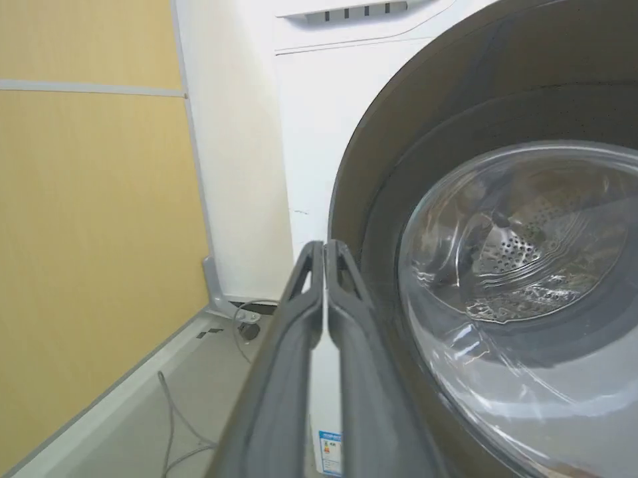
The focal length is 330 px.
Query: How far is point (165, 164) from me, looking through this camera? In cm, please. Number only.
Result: 94.8
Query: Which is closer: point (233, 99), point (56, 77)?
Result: point (56, 77)
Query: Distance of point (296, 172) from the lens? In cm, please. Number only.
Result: 41.7
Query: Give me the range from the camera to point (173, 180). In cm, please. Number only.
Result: 98.3
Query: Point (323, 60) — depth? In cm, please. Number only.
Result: 36.3
